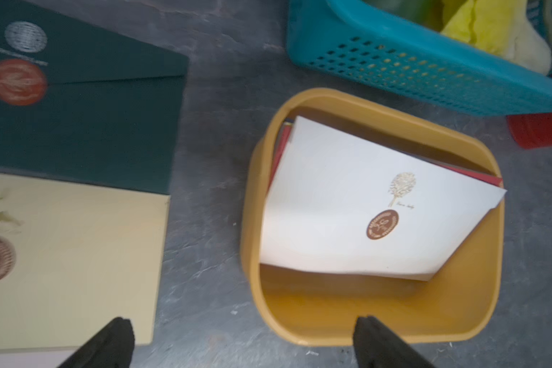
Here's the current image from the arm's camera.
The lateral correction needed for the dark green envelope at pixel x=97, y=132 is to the left.
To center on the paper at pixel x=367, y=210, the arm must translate right.
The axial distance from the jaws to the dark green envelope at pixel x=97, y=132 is 11.5cm.
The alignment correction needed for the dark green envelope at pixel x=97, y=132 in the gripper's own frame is 10.7cm left and 4.2cm up.
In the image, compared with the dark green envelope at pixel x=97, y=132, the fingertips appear lower.
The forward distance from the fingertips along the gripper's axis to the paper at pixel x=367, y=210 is 10.4cm.
